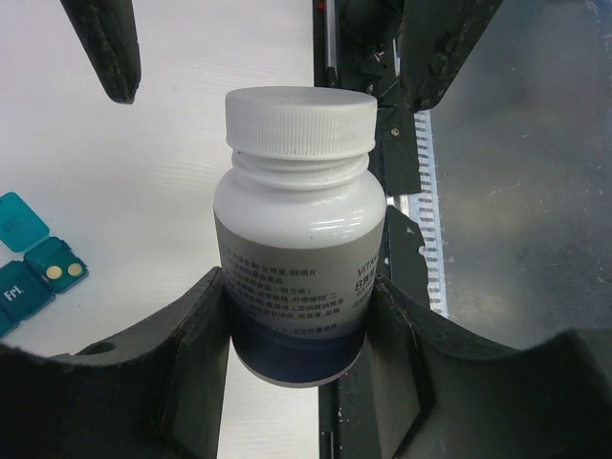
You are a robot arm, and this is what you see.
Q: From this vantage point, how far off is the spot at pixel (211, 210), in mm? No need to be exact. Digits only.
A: 345
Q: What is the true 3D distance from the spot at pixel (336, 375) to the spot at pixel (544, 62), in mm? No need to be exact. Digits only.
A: 603
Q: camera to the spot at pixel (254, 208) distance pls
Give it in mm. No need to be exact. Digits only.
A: 95
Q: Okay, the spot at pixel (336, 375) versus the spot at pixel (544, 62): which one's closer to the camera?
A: spot at pixel (336, 375)
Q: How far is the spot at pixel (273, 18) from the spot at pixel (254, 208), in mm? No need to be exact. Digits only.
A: 393
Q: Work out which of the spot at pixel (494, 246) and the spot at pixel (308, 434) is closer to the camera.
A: spot at pixel (308, 434)
